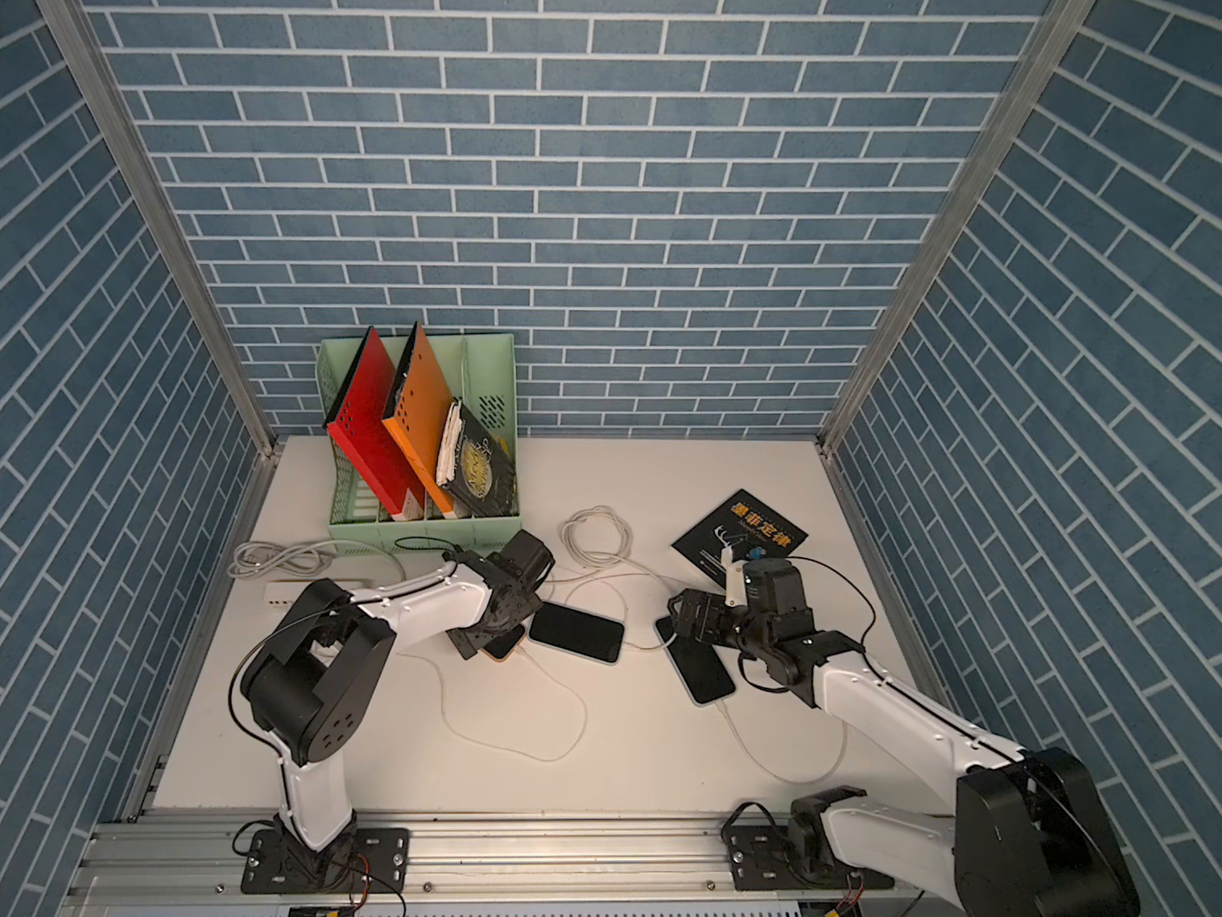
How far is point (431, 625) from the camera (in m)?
0.591
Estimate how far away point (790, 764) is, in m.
0.837
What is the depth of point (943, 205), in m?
0.897
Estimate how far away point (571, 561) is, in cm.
104.8
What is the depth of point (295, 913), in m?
0.727
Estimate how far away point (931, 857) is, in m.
0.503
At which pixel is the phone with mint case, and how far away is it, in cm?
(589, 633), 95.1 cm
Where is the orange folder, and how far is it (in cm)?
(419, 404), 95.7 cm
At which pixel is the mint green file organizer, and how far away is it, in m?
(480, 372), 1.068 m
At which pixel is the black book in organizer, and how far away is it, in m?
(475, 464), 0.985 m
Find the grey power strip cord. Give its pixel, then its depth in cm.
(251, 558), 101.6 cm
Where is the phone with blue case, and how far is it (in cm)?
(699, 667), 91.6 cm
